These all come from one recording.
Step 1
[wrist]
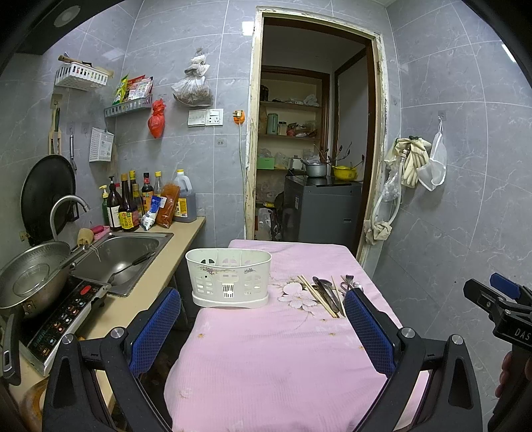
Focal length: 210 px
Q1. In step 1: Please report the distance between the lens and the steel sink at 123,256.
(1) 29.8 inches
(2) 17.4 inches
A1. (1)

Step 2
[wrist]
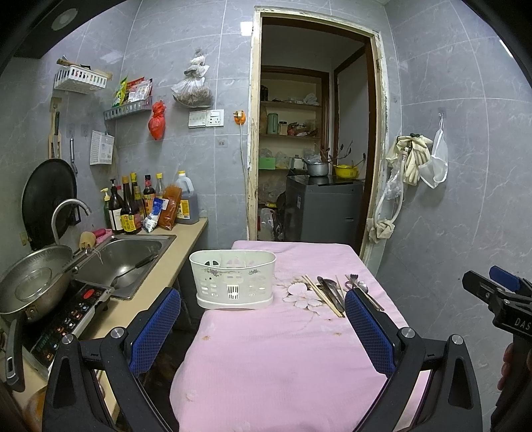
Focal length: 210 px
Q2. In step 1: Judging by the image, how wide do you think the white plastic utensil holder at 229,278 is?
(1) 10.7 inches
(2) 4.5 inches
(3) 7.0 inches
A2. (3)

